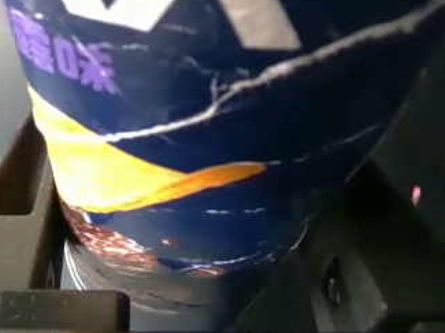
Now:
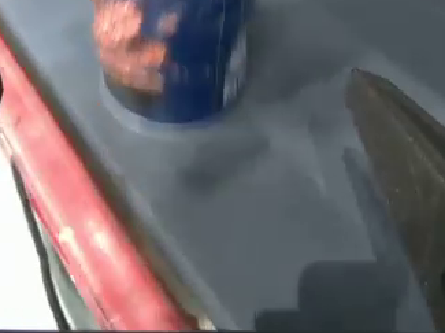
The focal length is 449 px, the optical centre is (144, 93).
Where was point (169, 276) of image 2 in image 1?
out of view
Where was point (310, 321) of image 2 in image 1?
out of view
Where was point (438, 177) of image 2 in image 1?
on the gripper
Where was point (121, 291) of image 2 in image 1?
out of view
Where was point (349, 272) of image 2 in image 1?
out of view
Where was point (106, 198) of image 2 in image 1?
out of view
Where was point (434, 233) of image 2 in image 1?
on the gripper
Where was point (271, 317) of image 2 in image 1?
out of view
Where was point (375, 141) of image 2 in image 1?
on the gripper
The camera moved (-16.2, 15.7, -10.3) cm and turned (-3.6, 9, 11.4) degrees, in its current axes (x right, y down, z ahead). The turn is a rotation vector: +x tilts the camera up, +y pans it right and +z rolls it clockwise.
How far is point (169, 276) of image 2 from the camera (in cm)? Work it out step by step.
In image 1: out of view, so can't triangulate
Depth ≈ 16.5 cm
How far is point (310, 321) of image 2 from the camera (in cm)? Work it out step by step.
In image 1: out of view, so can't triangulate
Depth ≈ 15.2 cm
